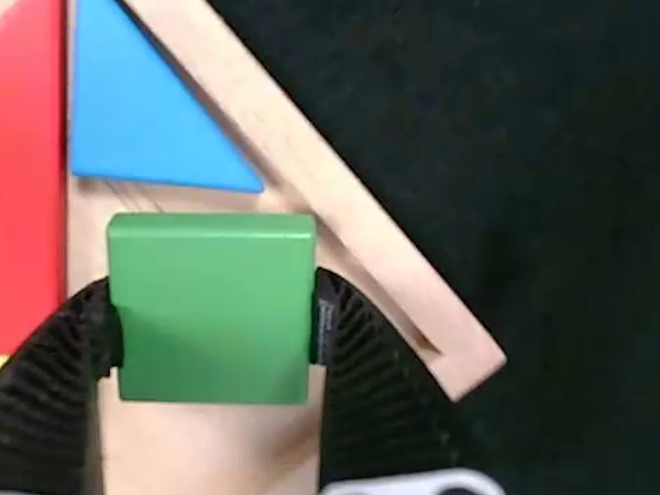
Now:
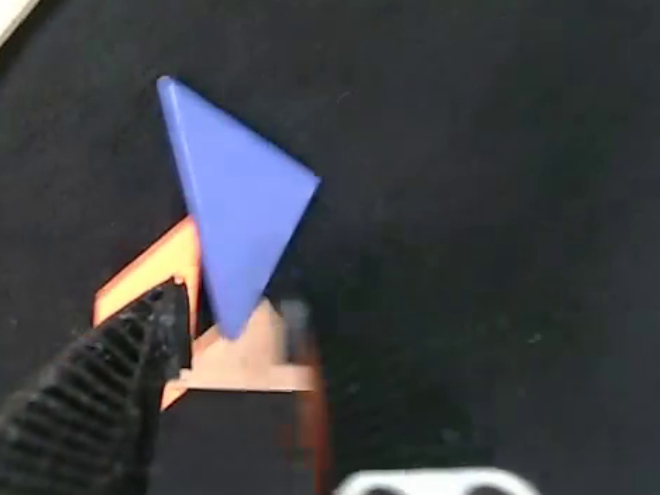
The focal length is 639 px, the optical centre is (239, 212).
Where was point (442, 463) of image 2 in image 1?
on the gripper
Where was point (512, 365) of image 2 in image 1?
out of view
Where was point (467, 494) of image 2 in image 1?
on the gripper
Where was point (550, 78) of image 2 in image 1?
out of view
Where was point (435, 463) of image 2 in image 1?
on the gripper
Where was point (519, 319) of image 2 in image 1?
out of view
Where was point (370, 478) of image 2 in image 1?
on the gripper
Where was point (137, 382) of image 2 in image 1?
on the gripper
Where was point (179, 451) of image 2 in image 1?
out of view
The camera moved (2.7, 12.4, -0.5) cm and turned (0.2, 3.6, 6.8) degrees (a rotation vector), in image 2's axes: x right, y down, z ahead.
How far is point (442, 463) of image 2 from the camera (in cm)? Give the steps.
Same point in image 1: it moves with the camera, so can't triangulate
Depth ≈ 8.4 cm
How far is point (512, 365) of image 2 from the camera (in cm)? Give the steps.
Same point in image 1: out of view, so can't triangulate
Depth ≈ 19.5 cm
